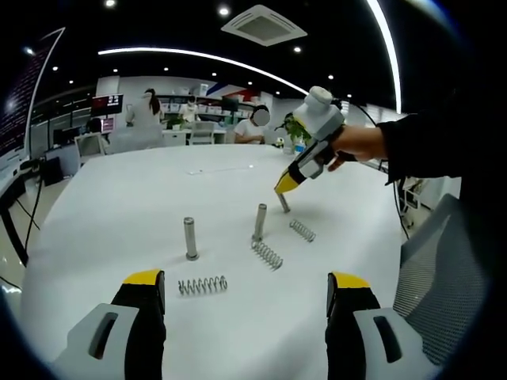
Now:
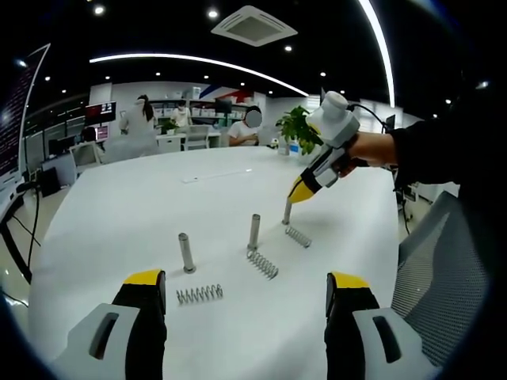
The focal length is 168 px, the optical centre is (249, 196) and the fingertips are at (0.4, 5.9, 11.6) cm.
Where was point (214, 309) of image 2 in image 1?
[217, 302]
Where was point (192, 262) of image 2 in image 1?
[196, 249]
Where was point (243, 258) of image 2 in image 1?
[247, 248]
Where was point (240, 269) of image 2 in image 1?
[244, 260]
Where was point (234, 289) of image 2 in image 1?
[238, 281]
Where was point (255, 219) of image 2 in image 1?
[261, 209]
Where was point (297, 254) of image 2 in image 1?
[301, 248]
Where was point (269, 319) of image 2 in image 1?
[272, 312]
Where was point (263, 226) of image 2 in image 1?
[269, 217]
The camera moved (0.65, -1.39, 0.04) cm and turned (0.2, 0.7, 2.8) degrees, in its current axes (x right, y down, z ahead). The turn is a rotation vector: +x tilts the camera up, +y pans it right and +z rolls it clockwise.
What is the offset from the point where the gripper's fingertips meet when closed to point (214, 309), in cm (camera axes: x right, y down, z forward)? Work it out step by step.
In image 1: (217, 302)
Lens distortion: too large to triangulate
Estimated depth ≈ 15.0 cm
Right of the camera ≈ -3.8 cm
Down from the camera ≈ 12.3 cm
Offset = (right, down, depth) - fingertips = (-3.8, 12.3, 15.0) - (0.4, 5.9, 11.6) = (-4.2, 6.4, 3.4) cm
If I closed now, would that point be between the fingertips? no
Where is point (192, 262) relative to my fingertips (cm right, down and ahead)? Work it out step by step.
In image 1: (196, 249)
Lens distortion: too large to triangulate
Estimated depth ≈ 19.7 cm
Right of the camera ≈ -7.4 cm
Down from the camera ≈ 8.5 cm
Offset = (right, down, depth) - fingertips = (-7.4, 8.5, 19.7) - (0.4, 5.9, 11.6) = (-7.8, 2.6, 8.1) cm
If I closed now, would that point be between the fingertips? no
